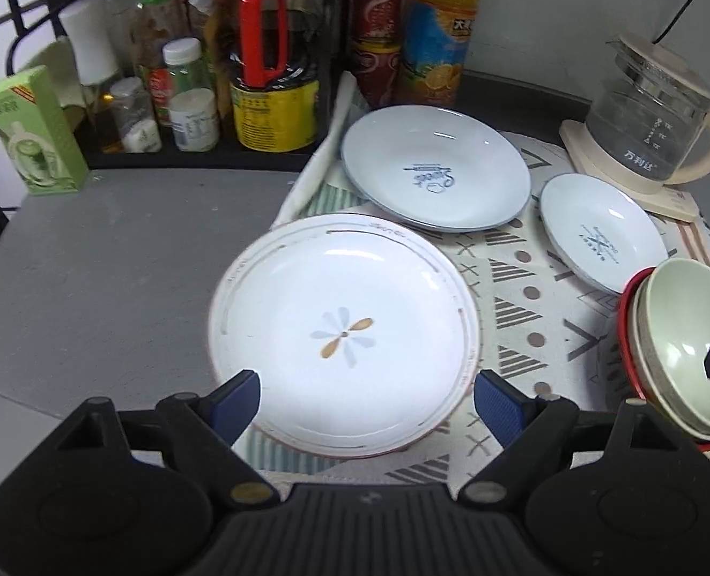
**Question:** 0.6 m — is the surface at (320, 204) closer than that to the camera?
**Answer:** yes

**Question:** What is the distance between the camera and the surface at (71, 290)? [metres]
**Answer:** 0.319

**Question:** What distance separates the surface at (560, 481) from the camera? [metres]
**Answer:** 0.058

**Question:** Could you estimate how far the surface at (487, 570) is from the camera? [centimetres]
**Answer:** 4.2

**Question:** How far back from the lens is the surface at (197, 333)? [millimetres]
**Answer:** 308

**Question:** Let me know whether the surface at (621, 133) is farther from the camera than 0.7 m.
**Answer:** no

